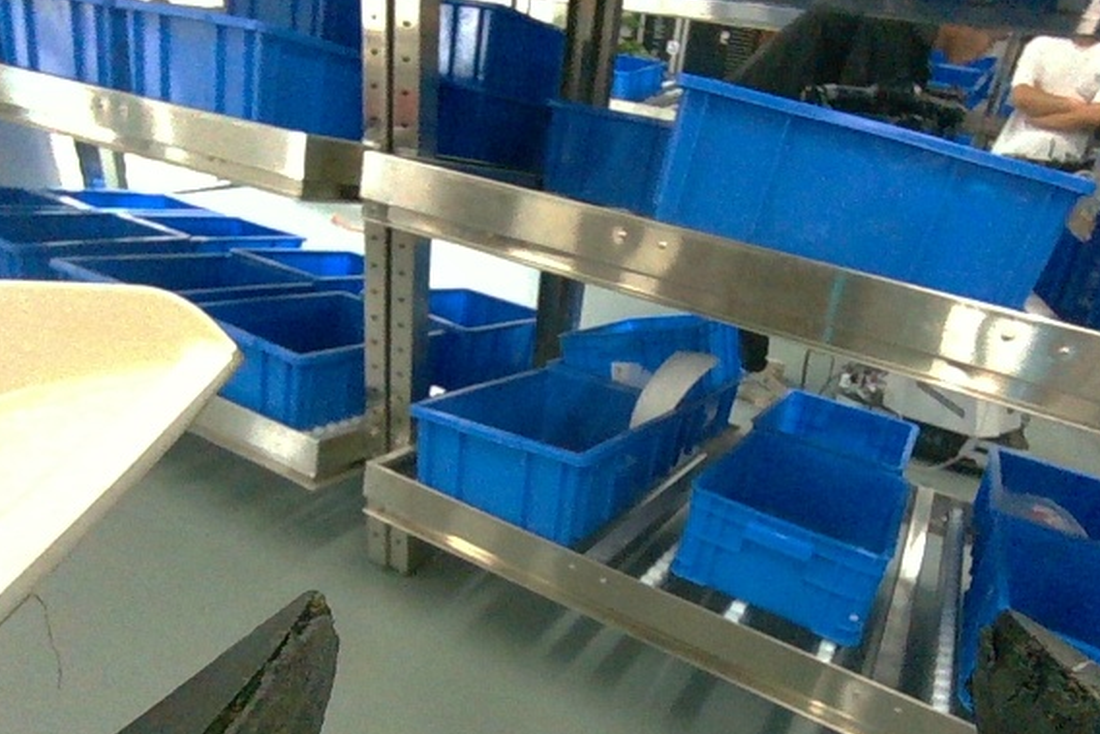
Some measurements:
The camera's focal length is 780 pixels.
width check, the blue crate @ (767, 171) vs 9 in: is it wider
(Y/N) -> N.
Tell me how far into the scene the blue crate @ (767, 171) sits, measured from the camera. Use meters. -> 0.921
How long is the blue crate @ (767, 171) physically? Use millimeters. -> 446
